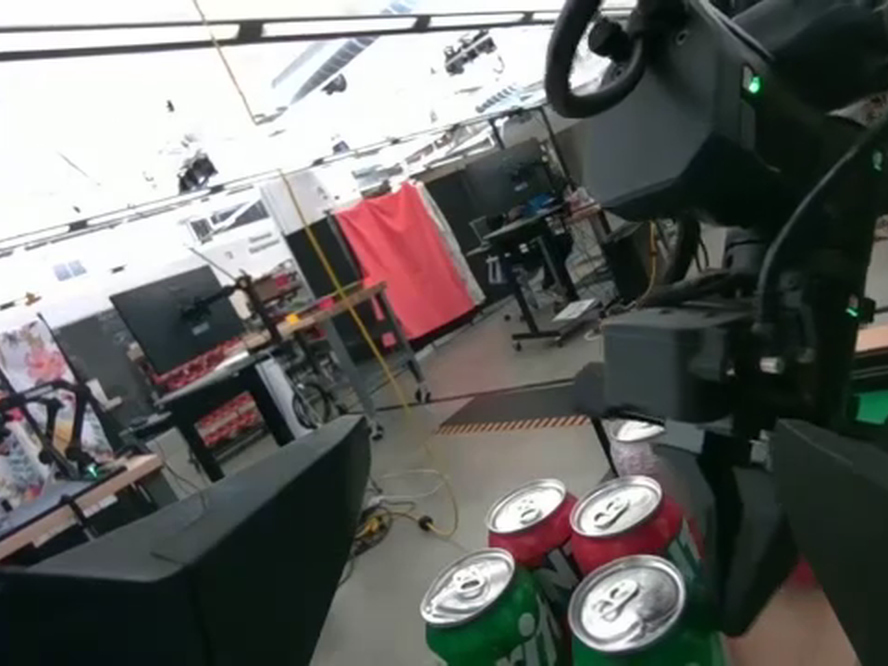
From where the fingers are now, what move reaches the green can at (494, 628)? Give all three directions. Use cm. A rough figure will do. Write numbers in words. Two centimetres to the left, eighteen centimetres down, thirteen centimetres forward
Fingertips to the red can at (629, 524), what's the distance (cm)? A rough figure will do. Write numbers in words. Twenty-two centimetres
